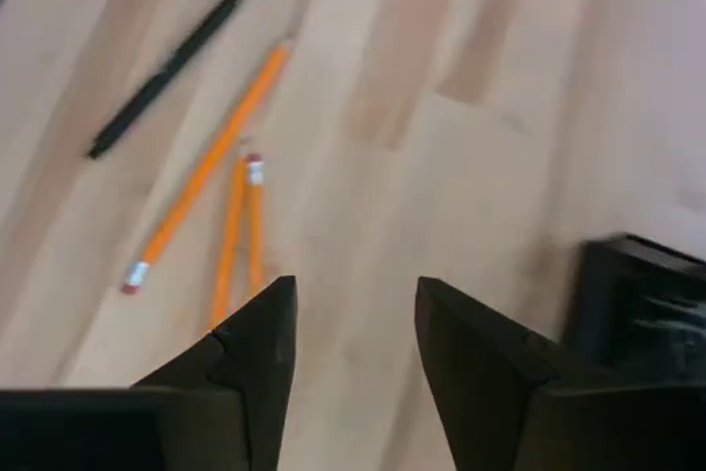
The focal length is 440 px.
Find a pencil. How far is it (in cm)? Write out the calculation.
Position in the image: (265, 79)
Opposite edges: (127, 292), (288, 43)
Size in the image = sqrt((288 - 127)^2 + (292 - 43)^2) = 297 px
Real size: about 18.3 cm
Distance from the camera = focal length * real size / size in the image = 440 * 18.3 / 297 = 27.1 cm
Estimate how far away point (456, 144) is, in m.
0.28
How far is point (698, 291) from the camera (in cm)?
23.0
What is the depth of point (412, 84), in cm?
28.7
